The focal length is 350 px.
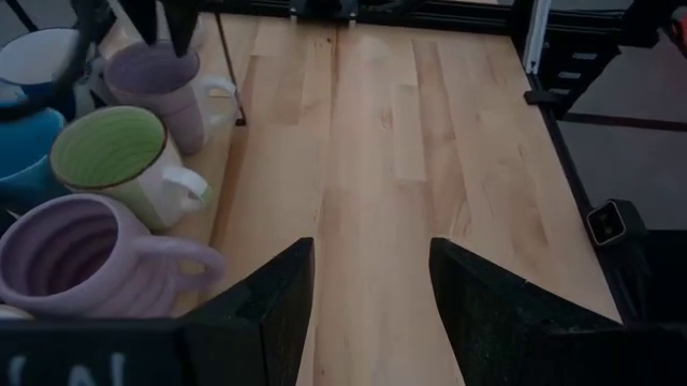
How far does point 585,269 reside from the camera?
41.6 cm

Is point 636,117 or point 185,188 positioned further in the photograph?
point 636,117

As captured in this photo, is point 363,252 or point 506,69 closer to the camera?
point 363,252

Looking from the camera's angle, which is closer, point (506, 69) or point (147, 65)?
point (147, 65)

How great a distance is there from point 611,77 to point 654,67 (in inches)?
15.78

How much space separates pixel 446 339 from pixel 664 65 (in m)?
3.050

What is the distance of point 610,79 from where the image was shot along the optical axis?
2201 millimetres

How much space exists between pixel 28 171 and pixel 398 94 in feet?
1.521

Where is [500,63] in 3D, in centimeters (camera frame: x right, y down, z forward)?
(28.1, -24.1, 62.7)

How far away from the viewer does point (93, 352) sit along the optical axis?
0.034 metres

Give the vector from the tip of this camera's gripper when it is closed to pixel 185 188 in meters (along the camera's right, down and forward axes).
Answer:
(-0.145, -0.026, 0.181)

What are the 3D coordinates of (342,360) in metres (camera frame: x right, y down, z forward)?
(-0.003, 0.162, 0.341)

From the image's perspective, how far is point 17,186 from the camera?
0.878ft

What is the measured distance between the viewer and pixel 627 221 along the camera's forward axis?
39.9 cm

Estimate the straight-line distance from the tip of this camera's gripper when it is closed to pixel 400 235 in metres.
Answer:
0.318

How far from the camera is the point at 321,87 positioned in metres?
0.553

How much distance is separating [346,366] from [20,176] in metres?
0.318

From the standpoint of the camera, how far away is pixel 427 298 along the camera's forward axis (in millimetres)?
382

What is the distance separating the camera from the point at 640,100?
2122 mm

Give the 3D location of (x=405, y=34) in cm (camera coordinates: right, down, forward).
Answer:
(11.2, -30.4, 65.0)

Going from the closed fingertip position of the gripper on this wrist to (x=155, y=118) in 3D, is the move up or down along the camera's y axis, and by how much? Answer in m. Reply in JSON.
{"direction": "up", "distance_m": 0.085}

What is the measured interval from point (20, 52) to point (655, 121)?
107.74 inches

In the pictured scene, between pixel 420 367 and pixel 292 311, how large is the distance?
314 millimetres

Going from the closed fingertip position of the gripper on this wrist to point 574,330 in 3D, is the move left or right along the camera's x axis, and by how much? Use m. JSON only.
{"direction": "right", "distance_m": 0.025}

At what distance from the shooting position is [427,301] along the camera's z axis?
0.380 meters

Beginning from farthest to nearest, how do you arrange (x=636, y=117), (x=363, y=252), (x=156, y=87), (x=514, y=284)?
(x=636, y=117), (x=363, y=252), (x=156, y=87), (x=514, y=284)

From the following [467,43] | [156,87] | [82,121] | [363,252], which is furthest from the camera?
[467,43]
